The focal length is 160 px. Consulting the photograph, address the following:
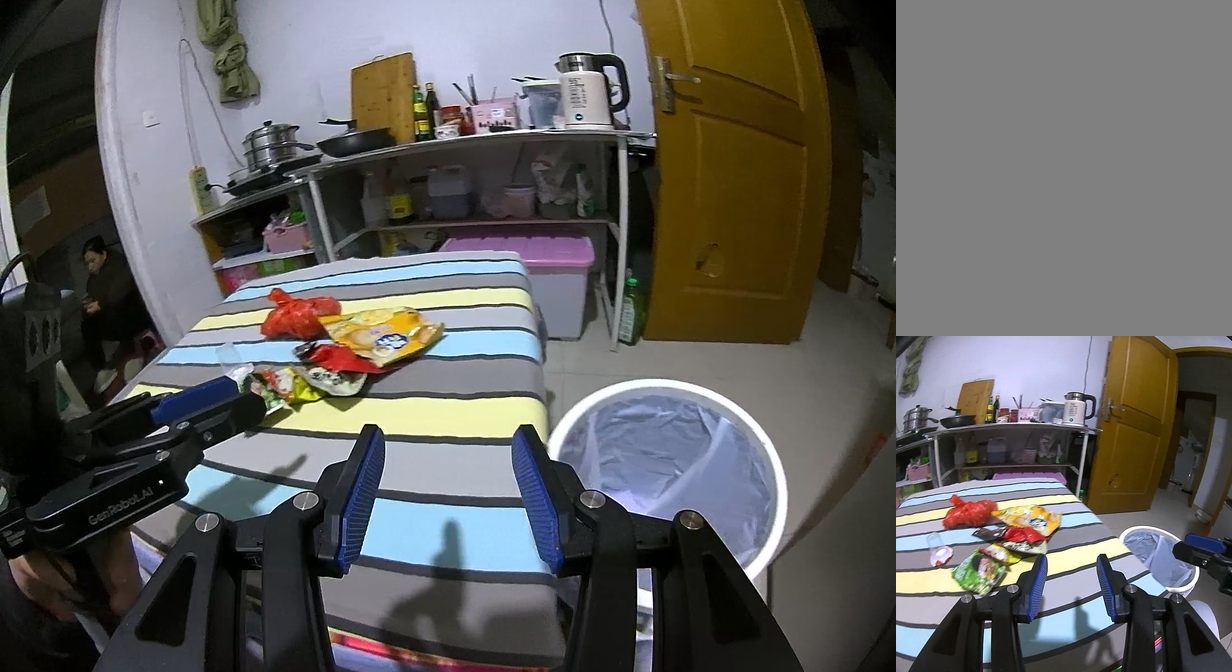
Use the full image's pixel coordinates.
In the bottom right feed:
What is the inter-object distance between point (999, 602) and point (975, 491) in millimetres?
442

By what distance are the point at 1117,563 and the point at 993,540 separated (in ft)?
0.723

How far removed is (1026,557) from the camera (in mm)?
236

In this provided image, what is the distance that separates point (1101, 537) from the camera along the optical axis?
305 mm

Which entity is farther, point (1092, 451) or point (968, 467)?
point (1092, 451)

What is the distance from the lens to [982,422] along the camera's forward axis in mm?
1018

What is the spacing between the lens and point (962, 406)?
93.4 centimetres

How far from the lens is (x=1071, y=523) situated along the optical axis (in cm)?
33.7

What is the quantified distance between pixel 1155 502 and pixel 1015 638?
7.335 ft

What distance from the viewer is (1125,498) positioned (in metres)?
1.416

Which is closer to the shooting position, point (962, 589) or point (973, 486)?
point (962, 589)

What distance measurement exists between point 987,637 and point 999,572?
0.295ft

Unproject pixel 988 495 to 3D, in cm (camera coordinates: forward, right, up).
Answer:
(41.1, -21.3, 2.6)

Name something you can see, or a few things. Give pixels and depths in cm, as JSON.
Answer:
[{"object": "striped tablecloth table", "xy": [1080, 561], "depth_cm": 24.2}]

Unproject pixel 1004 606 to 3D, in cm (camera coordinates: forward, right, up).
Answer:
(5.9, -2.8, -4.7)

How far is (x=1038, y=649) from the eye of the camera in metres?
0.113

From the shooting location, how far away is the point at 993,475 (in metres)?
1.122

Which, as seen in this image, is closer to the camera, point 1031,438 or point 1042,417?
point 1042,417
